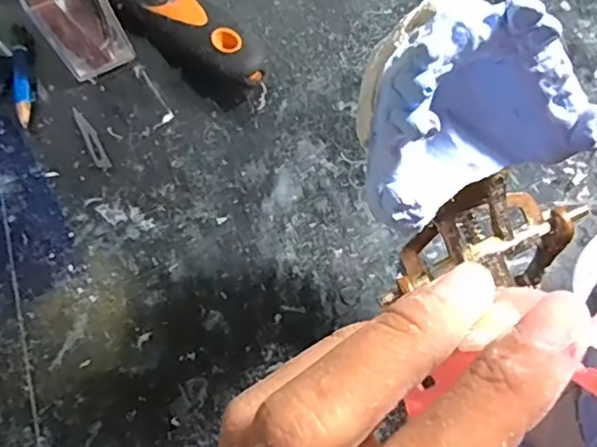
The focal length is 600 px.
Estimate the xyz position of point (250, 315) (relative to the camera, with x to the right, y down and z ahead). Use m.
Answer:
(-0.020, 0.039, 0.259)

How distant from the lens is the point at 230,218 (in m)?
0.28

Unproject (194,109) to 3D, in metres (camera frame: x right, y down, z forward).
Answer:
(-0.051, -0.057, 0.306)

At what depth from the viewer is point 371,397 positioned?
0.319 ft

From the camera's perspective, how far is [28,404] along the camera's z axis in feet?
0.85

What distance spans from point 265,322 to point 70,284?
90 millimetres

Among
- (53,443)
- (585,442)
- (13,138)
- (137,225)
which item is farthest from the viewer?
(13,138)

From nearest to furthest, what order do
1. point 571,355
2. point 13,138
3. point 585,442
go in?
point 571,355, point 585,442, point 13,138

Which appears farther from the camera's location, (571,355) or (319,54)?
(319,54)

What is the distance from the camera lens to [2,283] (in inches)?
11.15

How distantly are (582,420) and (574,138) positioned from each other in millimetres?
109

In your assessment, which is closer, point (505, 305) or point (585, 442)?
point (505, 305)

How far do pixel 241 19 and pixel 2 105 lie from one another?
0.13 metres

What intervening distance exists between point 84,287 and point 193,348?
5.9 centimetres

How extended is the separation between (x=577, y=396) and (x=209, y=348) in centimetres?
14.6

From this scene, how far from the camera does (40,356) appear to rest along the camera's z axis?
0.27 meters

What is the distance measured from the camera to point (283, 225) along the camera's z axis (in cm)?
27.3

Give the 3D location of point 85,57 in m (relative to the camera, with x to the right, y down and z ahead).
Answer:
(-0.104, -0.082, 0.308)

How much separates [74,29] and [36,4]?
0.02 meters

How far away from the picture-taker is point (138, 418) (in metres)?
0.25

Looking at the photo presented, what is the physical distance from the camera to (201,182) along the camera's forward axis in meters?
0.29

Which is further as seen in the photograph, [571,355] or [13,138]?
[13,138]

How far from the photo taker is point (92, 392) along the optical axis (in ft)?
0.84
